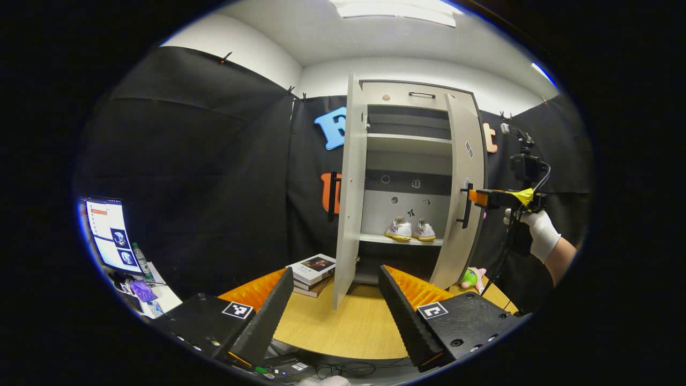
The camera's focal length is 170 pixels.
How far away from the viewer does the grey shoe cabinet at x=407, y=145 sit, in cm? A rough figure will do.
64
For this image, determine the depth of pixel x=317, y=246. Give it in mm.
1079
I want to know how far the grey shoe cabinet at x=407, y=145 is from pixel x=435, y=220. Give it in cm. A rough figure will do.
44
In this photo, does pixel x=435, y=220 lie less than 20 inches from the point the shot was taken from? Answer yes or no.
No.
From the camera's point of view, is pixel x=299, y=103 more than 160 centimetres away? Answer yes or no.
No.
